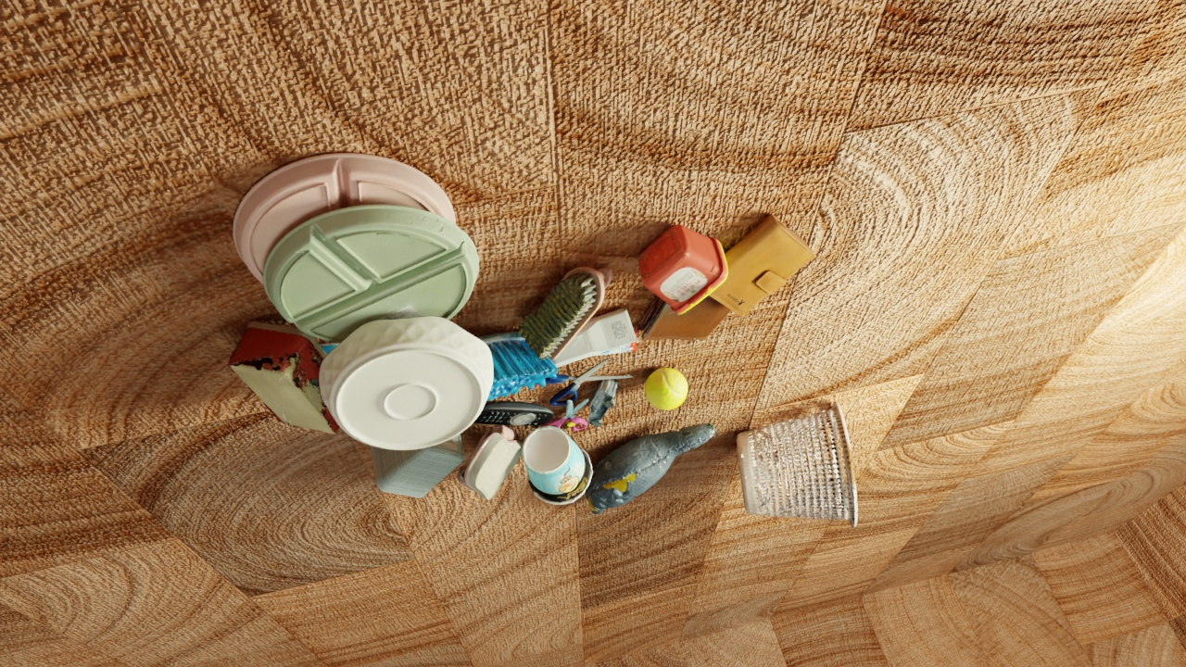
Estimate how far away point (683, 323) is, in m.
1.158
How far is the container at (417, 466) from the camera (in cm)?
126.1
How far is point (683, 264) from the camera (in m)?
1.004
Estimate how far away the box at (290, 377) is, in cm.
103.0
